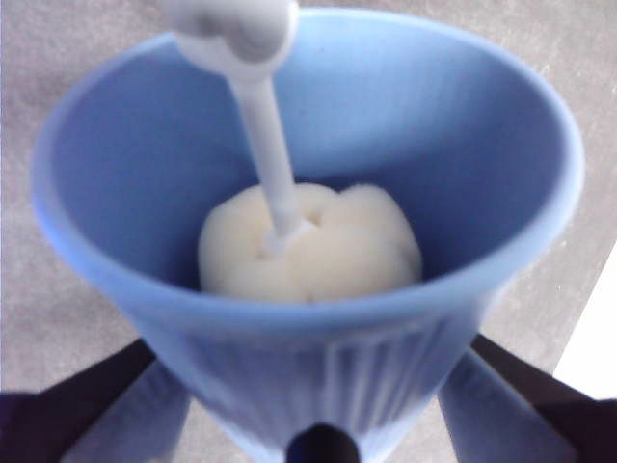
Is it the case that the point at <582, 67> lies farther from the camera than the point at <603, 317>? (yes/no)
No
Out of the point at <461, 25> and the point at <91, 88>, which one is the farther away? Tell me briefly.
The point at <461, 25> is further away.
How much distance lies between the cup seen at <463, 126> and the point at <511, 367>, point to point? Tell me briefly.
Just about 5.1 cm.
